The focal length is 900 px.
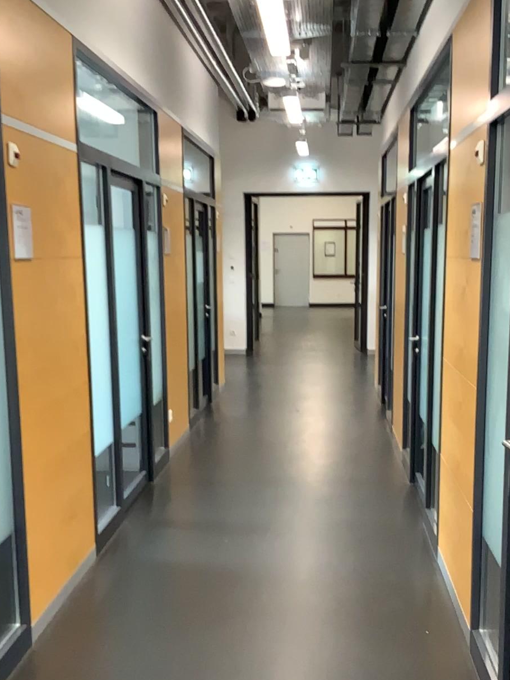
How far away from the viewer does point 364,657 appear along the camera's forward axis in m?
3.43

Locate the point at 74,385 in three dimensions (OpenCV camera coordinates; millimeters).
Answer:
(-848, 215, 4261)

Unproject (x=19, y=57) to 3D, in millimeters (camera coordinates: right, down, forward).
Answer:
(-956, -1149, 3793)

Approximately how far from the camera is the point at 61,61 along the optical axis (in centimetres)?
423

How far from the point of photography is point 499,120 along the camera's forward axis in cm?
324

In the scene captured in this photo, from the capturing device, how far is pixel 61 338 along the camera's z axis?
4.16 meters

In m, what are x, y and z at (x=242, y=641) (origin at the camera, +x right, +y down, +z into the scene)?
(-0.05, 1.23, 3.61)

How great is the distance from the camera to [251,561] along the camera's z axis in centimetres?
452

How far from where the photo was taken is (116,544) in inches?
189

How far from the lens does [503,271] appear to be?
3213 mm

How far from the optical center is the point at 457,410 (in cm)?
390

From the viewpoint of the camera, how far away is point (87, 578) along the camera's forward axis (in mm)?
4276
